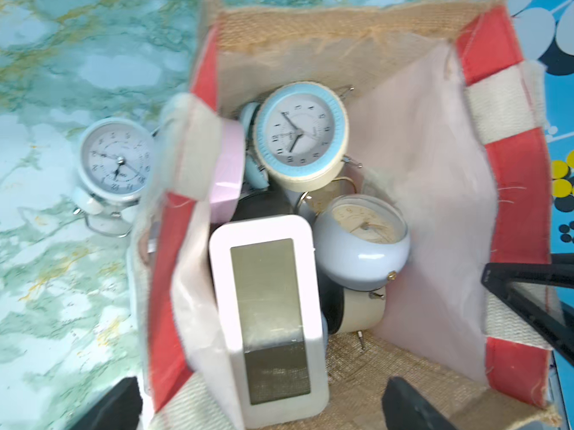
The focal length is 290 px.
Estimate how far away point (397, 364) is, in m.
0.261
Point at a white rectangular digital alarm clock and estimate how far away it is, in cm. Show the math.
Position in the image: (261, 251)
Edges: (257, 219), (286, 421)
Size in the image = √((286 - 257)² + (421 - 219)²) = 204 px
Real size ≈ 14.4 cm
Distance from the camera = focal length × real size / size in the image = 290 × 14.4 / 204 = 20.5 cm
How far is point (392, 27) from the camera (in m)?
0.175
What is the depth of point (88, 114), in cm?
31.1
